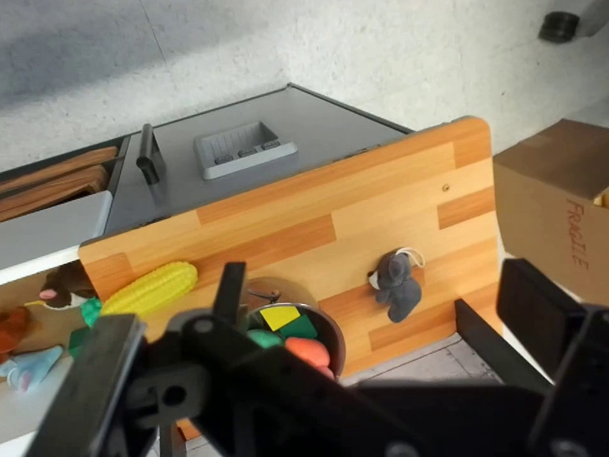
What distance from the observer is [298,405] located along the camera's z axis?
8.1 cm

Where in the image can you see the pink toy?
(307, 351)

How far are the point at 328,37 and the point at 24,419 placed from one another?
80.5cm

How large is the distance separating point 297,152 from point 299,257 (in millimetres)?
125

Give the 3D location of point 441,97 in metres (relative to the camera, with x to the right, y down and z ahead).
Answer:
(0.302, -0.290, 1.034)

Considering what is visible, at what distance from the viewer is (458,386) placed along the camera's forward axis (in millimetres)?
93

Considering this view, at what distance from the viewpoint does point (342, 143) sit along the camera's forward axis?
506mm

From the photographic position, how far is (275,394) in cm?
8.5

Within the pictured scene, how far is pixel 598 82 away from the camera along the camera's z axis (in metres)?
1.11

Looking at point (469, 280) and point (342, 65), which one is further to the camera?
point (342, 65)

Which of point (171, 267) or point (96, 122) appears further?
point (96, 122)

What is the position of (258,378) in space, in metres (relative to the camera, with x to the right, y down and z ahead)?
(-0.009, 0.029, 0.089)

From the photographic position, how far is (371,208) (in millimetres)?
458

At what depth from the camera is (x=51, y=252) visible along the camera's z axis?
400 millimetres

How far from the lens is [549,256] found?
43.45 inches

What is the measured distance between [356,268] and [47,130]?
0.70 metres

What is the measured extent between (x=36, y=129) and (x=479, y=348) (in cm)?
83.7

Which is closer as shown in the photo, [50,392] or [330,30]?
[50,392]
